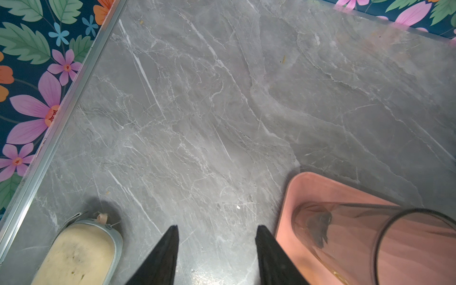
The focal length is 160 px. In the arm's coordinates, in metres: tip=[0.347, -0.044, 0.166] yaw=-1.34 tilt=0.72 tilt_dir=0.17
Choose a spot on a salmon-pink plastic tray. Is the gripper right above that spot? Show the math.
Salmon-pink plastic tray: at (309, 187)
Going straight down, the gripper lands at: (215, 205)
Offset right in the image ≈ 0.146 m
Offset up in the image ≈ 0.024 m
Image right, in the arm's axes = (cos(yaw), sin(yaw)) = (cos(-1.34), sin(-1.34)) = (0.229, -0.973)
Image up, in the arm's axes = (-sin(yaw), cos(yaw)) = (0.973, 0.229)
Move = offset right × image right + offset up × image up = 0.146 × (0.229, -0.973) + 0.024 × (0.973, 0.229) = (0.057, -0.137) m
New position = tip + move = (0.347, -0.044) + (0.057, -0.137) = (0.404, -0.181) m
Distance to move = √(0.057² + (-0.137)²) = 0.148 m
Lined up (within 0.02 m)? 0.148 ≥ 0.02, so no
